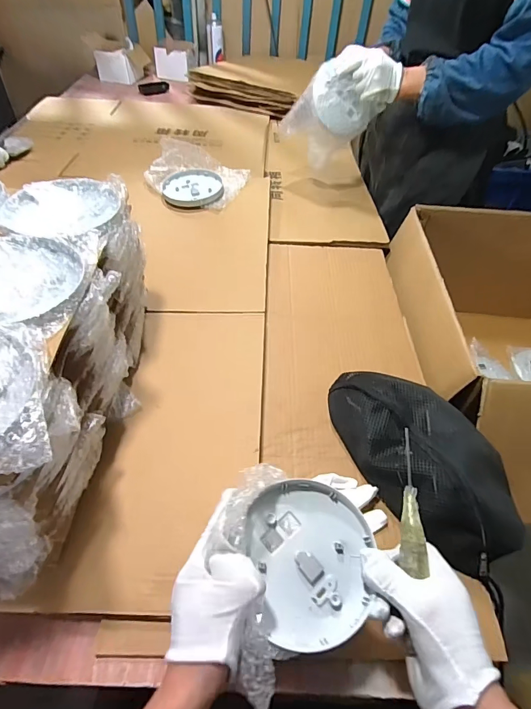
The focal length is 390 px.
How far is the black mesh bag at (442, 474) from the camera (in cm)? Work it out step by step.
Edge pixels: (345, 372), (510, 554)
True size ~ 30.8 cm
Size in pixels = sqrt((510 - 345)**2 + (554 - 372)**2) = 246 px
Depth = focal length * true size / size in pixels = 390 * 30.8 / 246 = 48.8 cm
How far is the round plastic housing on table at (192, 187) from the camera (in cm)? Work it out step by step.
Edge pixels: (161, 191), (224, 187)
True size ~ 14.2 cm
Size in pixels = sqrt((224 - 161)**2 + (191 - 187)**2) = 63 px
Depth = focal length * true size / size in pixels = 390 * 14.2 / 63 = 87.9 cm
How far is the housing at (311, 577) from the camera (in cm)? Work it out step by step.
Edge pixels: (307, 479), (307, 653)
True size ~ 16.3 cm
Size in pixels = 653 - 479 = 174 px
Depth = focal length * true size / size in pixels = 390 * 16.3 / 174 = 36.5 cm
